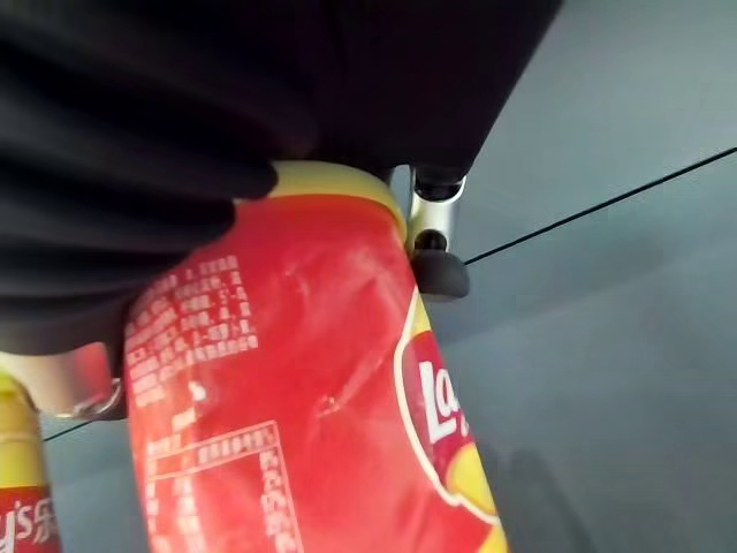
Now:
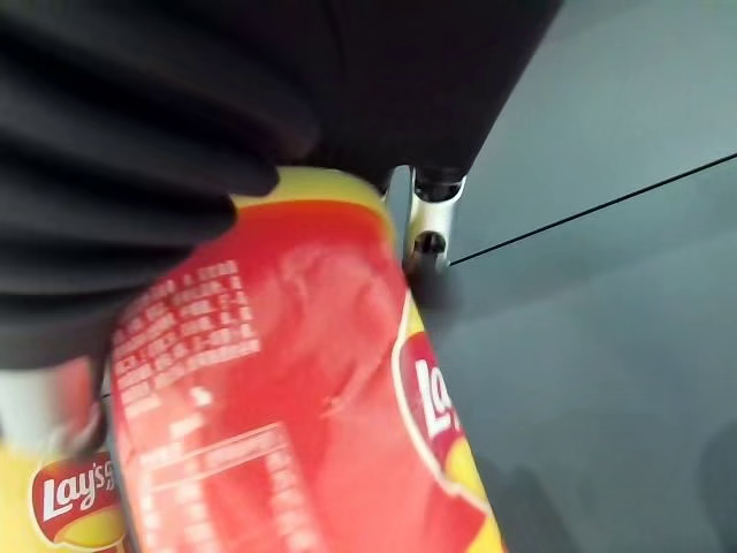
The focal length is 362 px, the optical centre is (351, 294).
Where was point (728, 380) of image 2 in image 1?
out of view
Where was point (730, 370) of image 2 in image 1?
out of view
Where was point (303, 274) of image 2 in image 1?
moved
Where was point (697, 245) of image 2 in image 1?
out of view
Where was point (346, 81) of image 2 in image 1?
on the gripper
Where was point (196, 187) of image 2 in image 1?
on the gripper
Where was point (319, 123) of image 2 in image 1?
on the gripper
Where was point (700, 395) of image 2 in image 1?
out of view
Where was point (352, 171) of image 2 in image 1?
on the gripper
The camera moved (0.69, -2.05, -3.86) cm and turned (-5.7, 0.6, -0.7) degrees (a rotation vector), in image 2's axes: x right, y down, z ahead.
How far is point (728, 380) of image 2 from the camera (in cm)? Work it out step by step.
Match in image 1: out of view, so can't triangulate
Depth by eye ≈ 21.7 cm
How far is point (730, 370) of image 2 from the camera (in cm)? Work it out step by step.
Match in image 1: out of view, so can't triangulate
Depth by eye ≈ 21.7 cm
